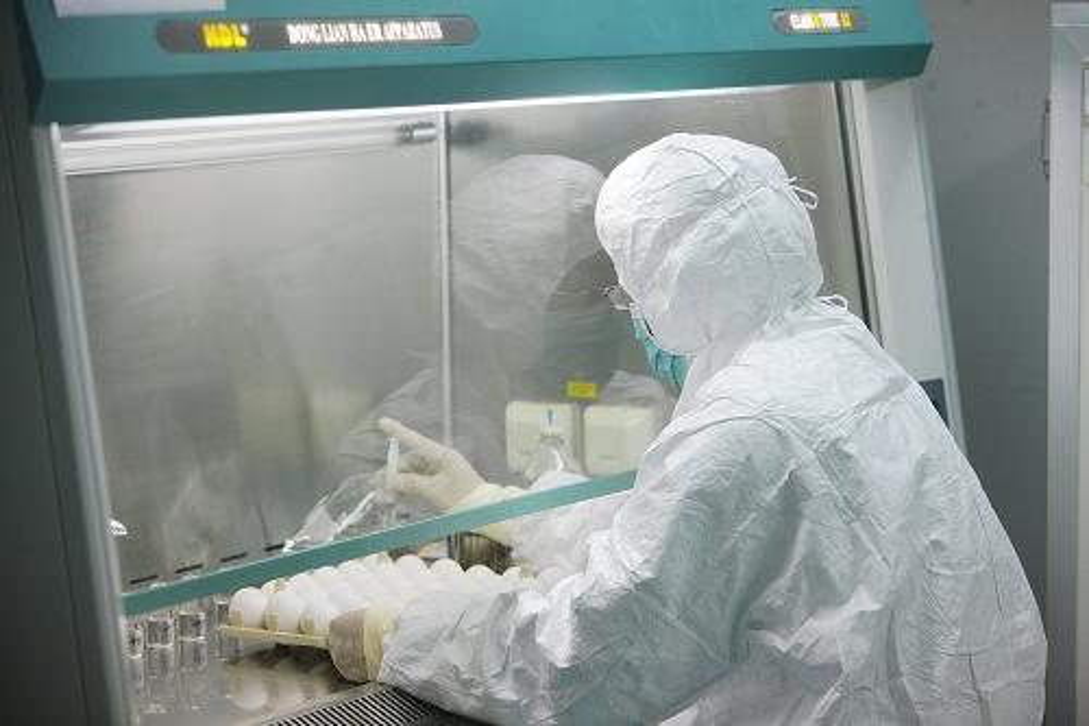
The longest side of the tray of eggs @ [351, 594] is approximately 0.41 m.
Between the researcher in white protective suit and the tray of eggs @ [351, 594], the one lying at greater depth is the tray of eggs.
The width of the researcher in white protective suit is 0.60 m.
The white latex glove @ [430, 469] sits 2.50 m from the camera.
